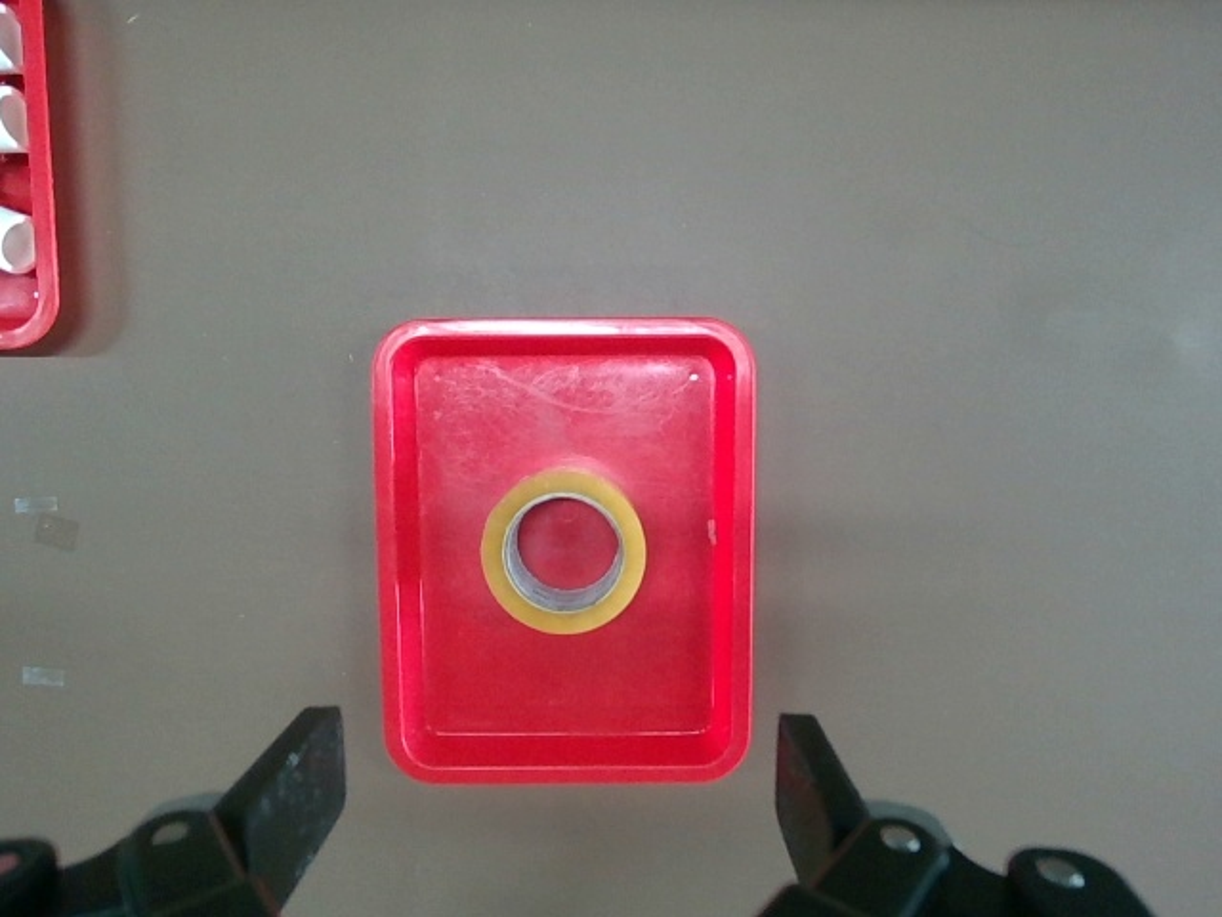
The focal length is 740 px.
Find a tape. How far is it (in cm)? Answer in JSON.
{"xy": [548, 610], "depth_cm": 50.4}
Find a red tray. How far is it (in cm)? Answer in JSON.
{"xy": [510, 686], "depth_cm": 55.8}
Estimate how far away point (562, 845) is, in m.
0.57
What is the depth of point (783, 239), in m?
0.53
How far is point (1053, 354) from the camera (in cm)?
53.9
